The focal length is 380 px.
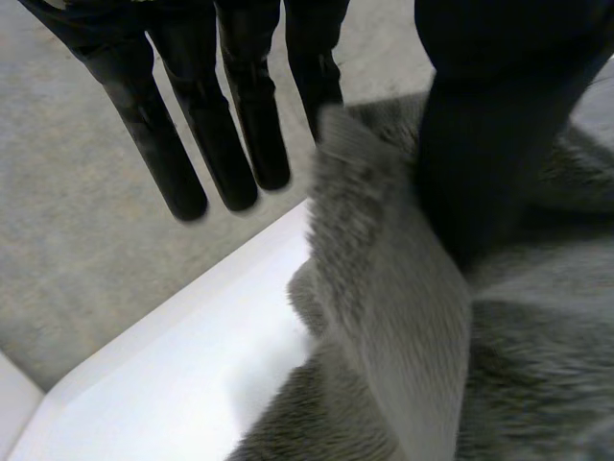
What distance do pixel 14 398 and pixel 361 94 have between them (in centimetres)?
71.6

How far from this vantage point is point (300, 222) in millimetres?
585

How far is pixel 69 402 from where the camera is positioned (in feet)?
1.51

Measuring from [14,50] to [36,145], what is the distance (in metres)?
0.13

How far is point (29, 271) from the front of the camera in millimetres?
542

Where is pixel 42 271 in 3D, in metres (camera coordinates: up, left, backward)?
(-0.055, 0.389, -0.548)

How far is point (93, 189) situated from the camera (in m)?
0.56

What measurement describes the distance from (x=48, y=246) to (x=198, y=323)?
275 millimetres

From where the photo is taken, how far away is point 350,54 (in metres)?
0.69

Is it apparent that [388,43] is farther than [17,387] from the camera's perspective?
Yes

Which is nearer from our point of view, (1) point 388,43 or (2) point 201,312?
(2) point 201,312

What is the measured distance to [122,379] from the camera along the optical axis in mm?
436

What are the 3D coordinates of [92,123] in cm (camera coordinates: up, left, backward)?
(16.3, 31.9, -55.4)

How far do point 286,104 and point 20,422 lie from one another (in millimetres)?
596

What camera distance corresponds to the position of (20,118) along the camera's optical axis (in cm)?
52.2

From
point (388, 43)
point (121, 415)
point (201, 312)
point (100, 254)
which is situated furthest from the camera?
point (388, 43)

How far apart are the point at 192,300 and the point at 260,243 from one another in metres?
0.14

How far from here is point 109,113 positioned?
1.839 feet

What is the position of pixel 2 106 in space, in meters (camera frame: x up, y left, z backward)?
(0.175, 0.420, -0.513)

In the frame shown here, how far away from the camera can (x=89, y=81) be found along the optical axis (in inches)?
21.55

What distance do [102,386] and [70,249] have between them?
221mm

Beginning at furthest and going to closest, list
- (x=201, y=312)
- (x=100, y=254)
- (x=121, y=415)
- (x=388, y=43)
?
(x=388, y=43), (x=100, y=254), (x=201, y=312), (x=121, y=415)
